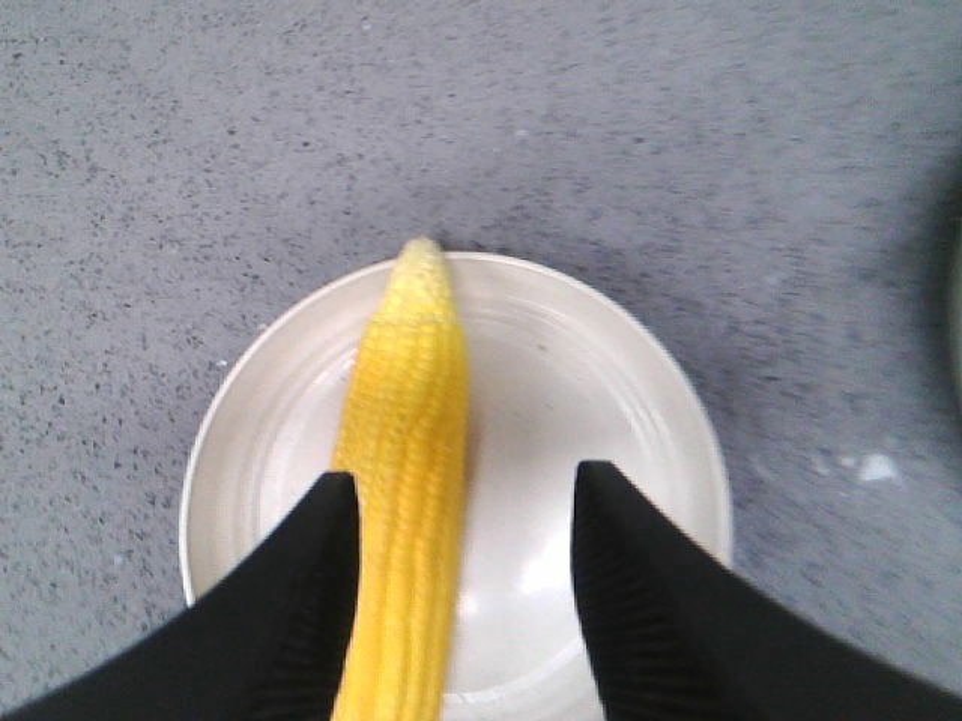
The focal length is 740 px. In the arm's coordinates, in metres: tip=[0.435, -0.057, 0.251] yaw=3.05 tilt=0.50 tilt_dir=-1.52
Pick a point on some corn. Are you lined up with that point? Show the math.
Corn: pixel (403, 452)
Going straight down, the gripper lands at: (488, 466)
Gap right in the picture ≈ -0.027 m
Gap up in the picture ≈ 0.007 m
Picture right, in the arm's axes = (cos(yaw), sin(yaw)) = (cos(3.05), sin(3.05)) = (-0.996, 0.091)
Picture up, in the arm's axes = (-sin(yaw), cos(yaw)) = (-0.091, -0.996)
Move = gap right × picture right + gap up × picture up = -0.027 × (-0.996, 0.091) + 0.007 × (-0.091, -0.996) = (0.026, -0.009) m
Goal = tip + move = (0.435, -0.057) + (0.026, -0.009) = (0.461, -0.066) m
Distance to move = √(0.026² + (-0.009)²) = 0.028 m
Lined up (within 0.02 m)? 0.028 ≥ 0.02, so no
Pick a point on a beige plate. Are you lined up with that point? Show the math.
Beige plate: pixel (600, 376)
Going straight down, the gripper lands at: (488, 466)
Gap right in the picture ≈ 0.042 m
Gap up in the picture ≈ 0.034 m
Picture right, in the arm's axes = (cos(yaw), sin(yaw)) = (cos(3.05), sin(3.05)) = (-0.996, 0.091)
Picture up, in the arm's axes = (-sin(yaw), cos(yaw)) = (-0.091, -0.996)
Move = gap right × picture right + gap up × picture up = 0.042 × (-0.996, 0.091) + 0.034 × (-0.091, -0.996) = (-0.045, -0.030) m
Goal = tip + move = (0.435, -0.057) + (-0.045, -0.030) = (0.390, -0.087) m
Distance to move = √((-0.045)² + (-0.030)²) = 0.054 m
Lined up (within 0.02 m)? 0.054 ≥ 0.02, so no
